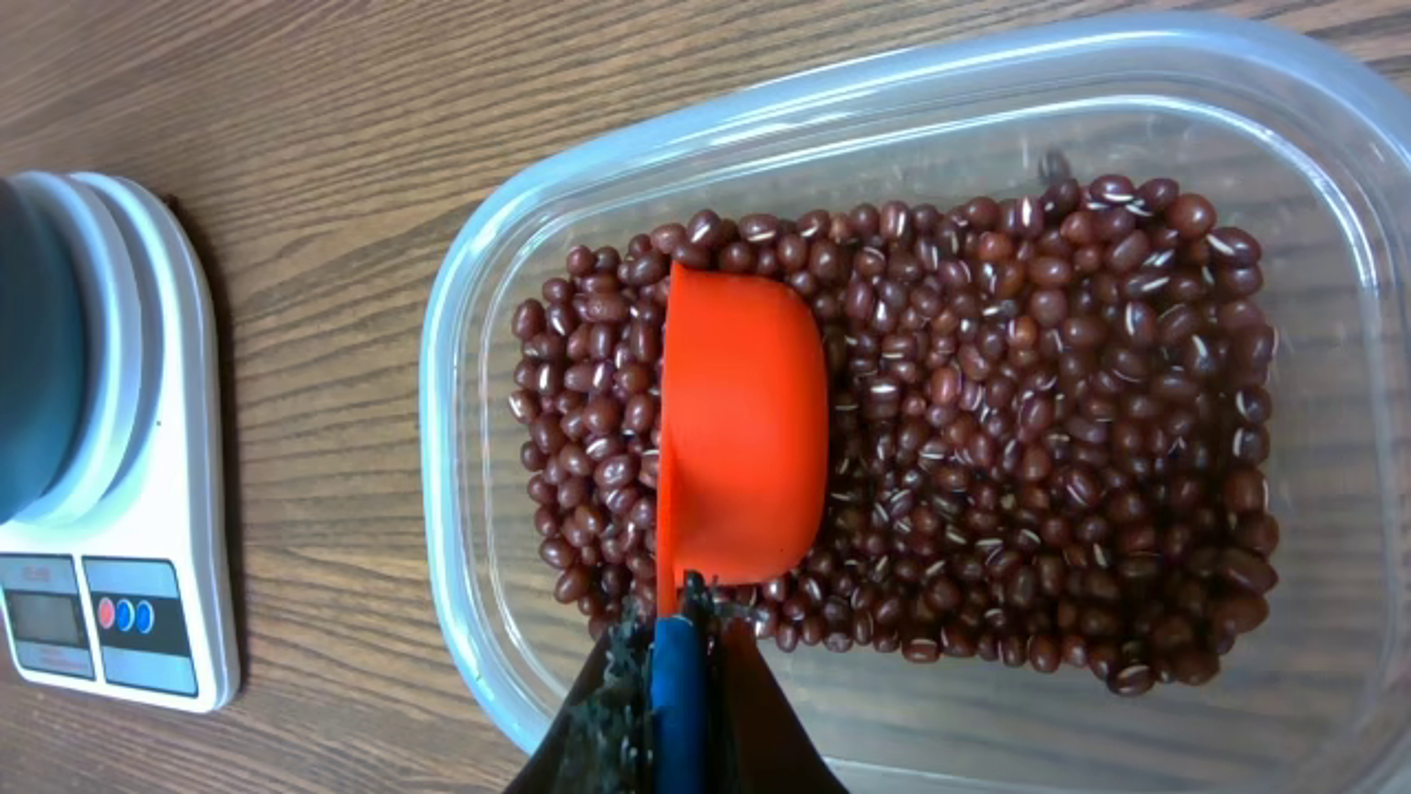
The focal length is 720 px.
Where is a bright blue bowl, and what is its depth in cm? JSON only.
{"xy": [40, 307], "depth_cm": 24.2}
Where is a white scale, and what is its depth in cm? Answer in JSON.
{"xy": [115, 581], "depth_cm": 28.9}
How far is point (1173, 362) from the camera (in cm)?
12.3
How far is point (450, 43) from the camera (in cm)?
23.9
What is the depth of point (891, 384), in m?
0.146
